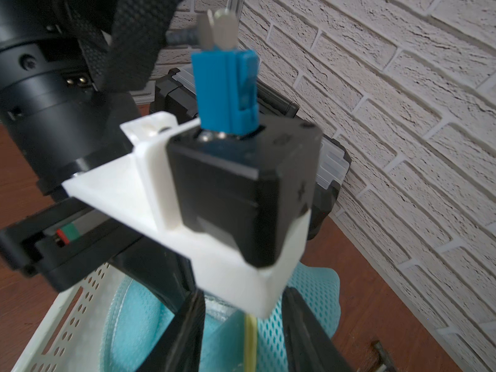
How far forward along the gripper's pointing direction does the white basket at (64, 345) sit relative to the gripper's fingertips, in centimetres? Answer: 8.4
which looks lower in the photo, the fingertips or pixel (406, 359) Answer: pixel (406, 359)
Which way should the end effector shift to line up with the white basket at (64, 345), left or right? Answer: left
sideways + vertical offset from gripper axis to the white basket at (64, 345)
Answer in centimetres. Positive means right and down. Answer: (-22.7, 20.0)
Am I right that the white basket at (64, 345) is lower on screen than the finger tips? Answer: yes
